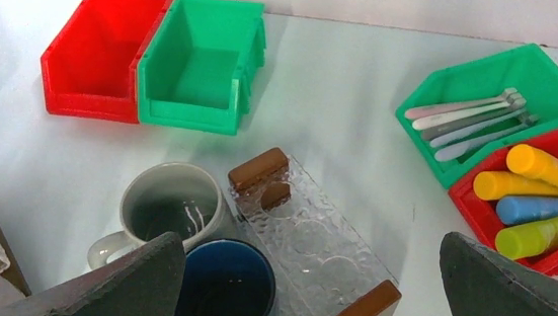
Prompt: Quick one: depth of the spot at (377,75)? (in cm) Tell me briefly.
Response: In this image, the depth of the spot at (377,75) is roughly 59.3 cm.

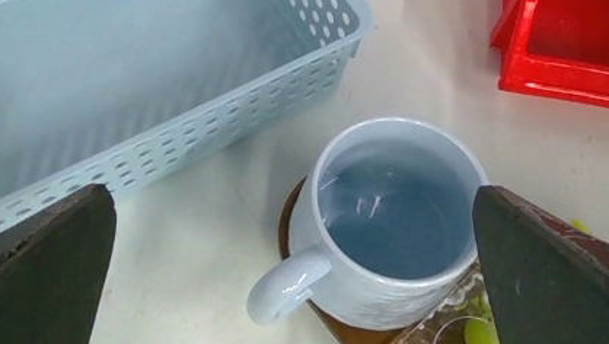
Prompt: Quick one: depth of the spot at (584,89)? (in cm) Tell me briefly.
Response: In this image, the depth of the spot at (584,89) is roughly 44.4 cm.

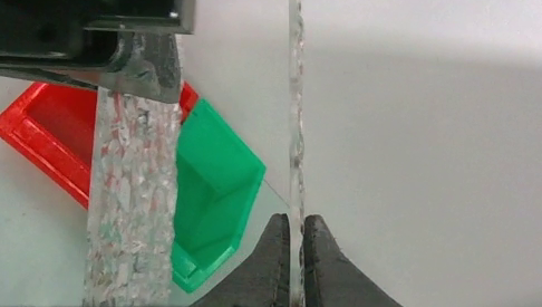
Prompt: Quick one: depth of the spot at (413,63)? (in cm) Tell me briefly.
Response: In this image, the depth of the spot at (413,63) is roughly 60.5 cm.

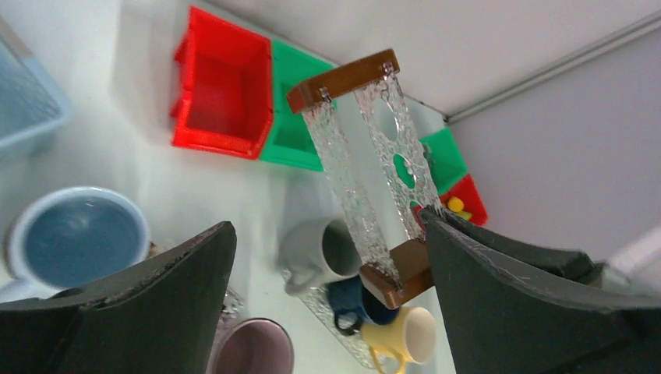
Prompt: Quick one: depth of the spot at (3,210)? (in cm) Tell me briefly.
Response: In this image, the depth of the spot at (3,210) is roughly 33.0 cm.

